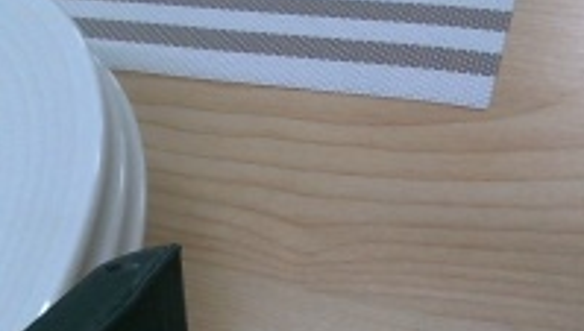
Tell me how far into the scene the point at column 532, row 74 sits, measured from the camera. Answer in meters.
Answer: 0.195 meters from the camera.
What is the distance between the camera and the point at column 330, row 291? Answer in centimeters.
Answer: I'd say 15.6 centimeters.
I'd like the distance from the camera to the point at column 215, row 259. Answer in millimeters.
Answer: It's about 171 millimeters away.
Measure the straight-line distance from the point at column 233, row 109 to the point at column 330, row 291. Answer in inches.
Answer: About 3.0 inches, straight-line.
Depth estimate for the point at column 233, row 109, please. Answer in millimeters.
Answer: I'd estimate 210 millimeters.
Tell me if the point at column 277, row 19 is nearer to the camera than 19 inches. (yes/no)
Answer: Yes
